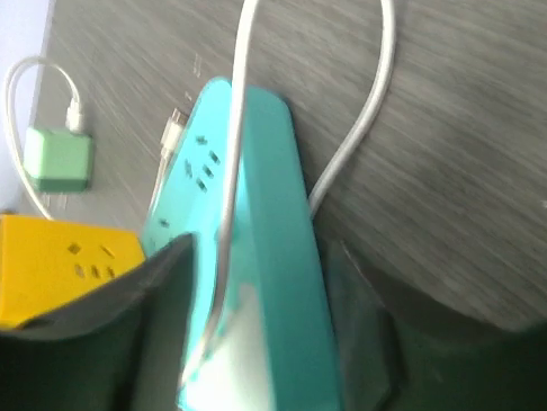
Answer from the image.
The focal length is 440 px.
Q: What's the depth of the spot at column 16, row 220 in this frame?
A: around 7.1 inches
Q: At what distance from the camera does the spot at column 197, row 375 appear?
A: around 6.4 inches
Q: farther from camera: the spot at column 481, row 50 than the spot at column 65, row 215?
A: no
